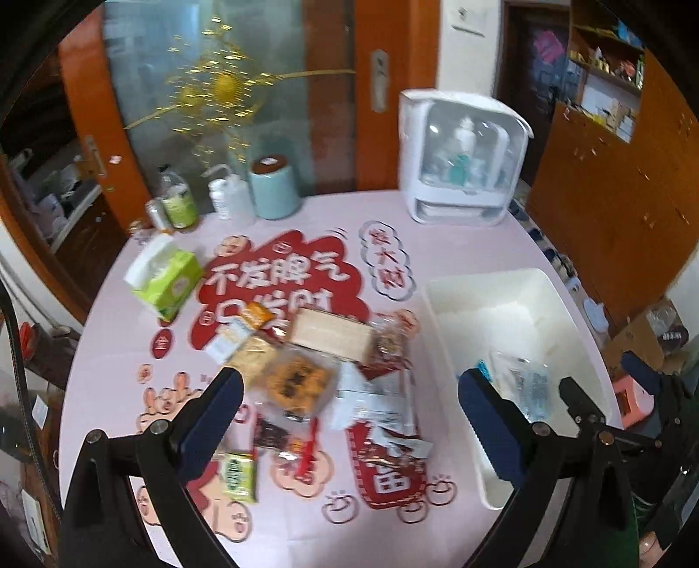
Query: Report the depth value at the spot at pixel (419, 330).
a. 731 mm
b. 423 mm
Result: b
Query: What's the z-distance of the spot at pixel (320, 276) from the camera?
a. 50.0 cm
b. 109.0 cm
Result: a
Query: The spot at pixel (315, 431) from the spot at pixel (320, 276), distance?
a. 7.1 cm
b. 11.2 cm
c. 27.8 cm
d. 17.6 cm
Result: c
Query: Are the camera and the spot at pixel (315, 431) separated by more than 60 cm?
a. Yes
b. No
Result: b
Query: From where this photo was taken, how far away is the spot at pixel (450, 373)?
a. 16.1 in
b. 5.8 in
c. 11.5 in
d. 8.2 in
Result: c
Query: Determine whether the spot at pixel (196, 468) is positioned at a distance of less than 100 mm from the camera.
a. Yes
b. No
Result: a
